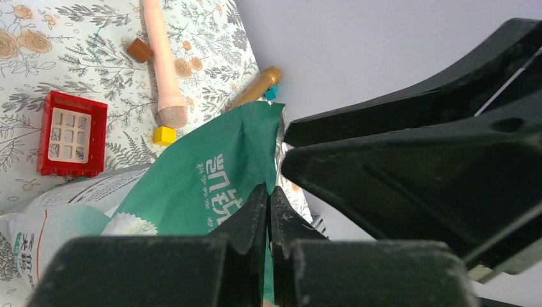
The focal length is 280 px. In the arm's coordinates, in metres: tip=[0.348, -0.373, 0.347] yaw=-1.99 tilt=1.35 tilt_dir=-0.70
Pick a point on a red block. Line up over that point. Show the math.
Red block: at (74, 119)
Spot straight below the gripper: (268, 191)
Gap right in the image ≈ -0.024 m
Gap up in the image ≈ 0.140 m
Image right, in the arm's axes = (cos(yaw), sin(yaw)) = (cos(-1.99), sin(-1.99)) = (-0.407, -0.913)
Image up, in the arm's axes = (-sin(yaw), cos(yaw)) = (0.913, -0.407)
Move = gap right * image right + gap up * image up = -0.024 * (-0.407, -0.913) + 0.140 * (0.913, -0.407) = (0.138, -0.035) m
Goal = tip + move = (0.348, -0.373) + (0.138, -0.035) = (0.486, -0.408) m
Length of the move = sqrt(0.138^2 + (-0.035)^2) = 0.142 m
Lined up before moving (within 0.02 m)? 0.142 >= 0.02, so no
